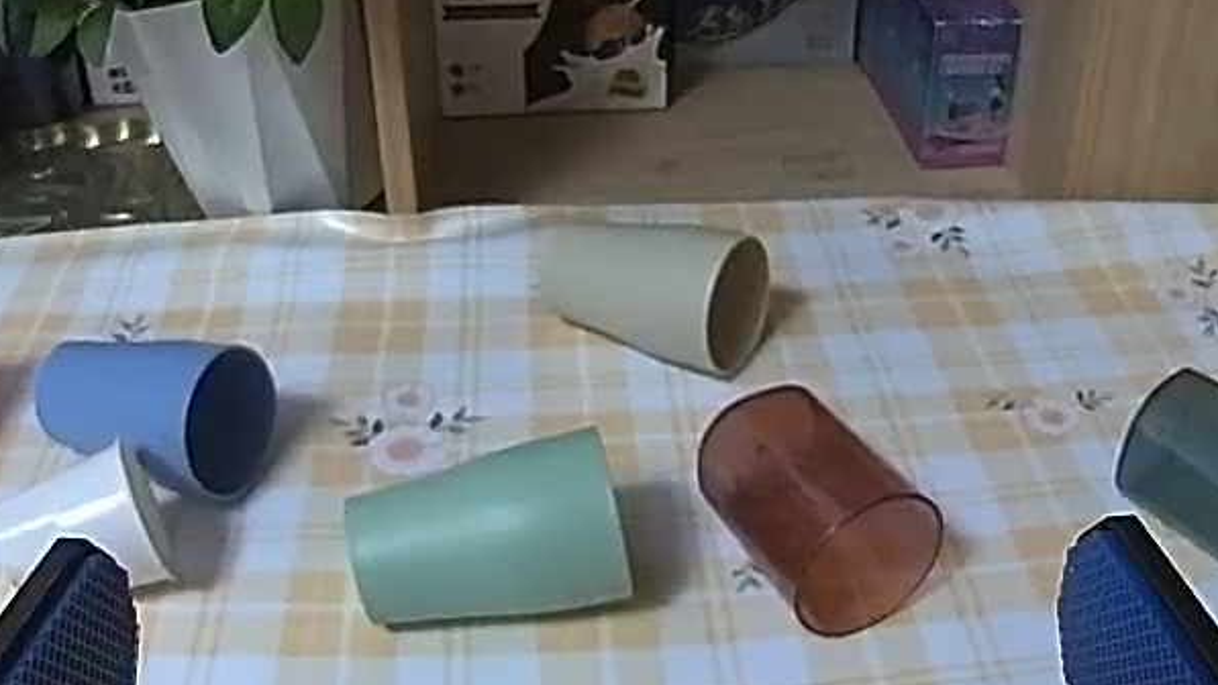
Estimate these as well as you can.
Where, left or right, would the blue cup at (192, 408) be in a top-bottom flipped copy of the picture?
left

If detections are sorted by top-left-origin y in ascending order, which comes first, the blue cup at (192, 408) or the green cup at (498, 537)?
the blue cup

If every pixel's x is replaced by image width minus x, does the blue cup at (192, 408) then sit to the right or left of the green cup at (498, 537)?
right

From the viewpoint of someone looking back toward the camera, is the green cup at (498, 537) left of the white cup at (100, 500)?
yes

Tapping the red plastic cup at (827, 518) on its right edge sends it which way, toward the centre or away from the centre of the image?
toward the centre

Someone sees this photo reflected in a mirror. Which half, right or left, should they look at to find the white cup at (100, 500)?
right

